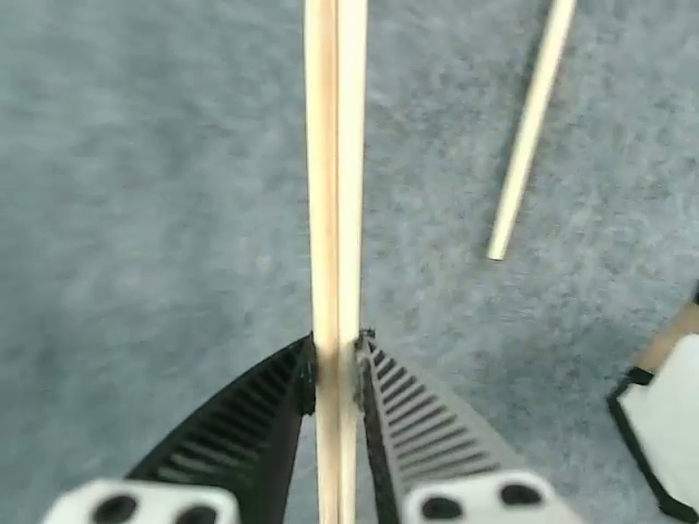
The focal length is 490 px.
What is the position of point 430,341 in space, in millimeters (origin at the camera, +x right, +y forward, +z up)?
(34, 206, -33)

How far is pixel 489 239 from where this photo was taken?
7.23 inches

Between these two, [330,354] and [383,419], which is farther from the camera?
[330,354]

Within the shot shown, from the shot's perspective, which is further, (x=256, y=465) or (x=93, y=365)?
(x=93, y=365)

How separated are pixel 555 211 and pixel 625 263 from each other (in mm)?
35

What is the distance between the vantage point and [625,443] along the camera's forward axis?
0.221m

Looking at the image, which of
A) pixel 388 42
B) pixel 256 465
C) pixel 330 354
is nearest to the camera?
pixel 256 465

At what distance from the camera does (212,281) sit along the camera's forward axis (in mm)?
201

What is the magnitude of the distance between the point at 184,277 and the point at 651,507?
0.802 feet

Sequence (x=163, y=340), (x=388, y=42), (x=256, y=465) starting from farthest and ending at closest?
(x=163, y=340) → (x=388, y=42) → (x=256, y=465)

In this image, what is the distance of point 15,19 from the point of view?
0.521ft

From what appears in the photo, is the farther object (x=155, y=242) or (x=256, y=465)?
(x=155, y=242)

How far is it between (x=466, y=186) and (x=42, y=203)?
160mm

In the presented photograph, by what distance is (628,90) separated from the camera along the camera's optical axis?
15.8cm

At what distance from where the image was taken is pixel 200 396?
23.0 centimetres

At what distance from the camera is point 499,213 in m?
0.178

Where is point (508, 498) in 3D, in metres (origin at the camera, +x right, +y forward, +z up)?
(0.024, 0.074, -0.036)

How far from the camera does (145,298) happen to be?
20.7 centimetres

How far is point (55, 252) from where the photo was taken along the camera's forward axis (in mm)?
200

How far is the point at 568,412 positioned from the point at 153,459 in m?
0.189

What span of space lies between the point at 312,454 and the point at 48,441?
137 millimetres

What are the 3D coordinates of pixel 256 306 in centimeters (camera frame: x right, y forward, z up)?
(-3.9, 20.5, -1.9)

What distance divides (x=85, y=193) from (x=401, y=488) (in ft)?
0.541
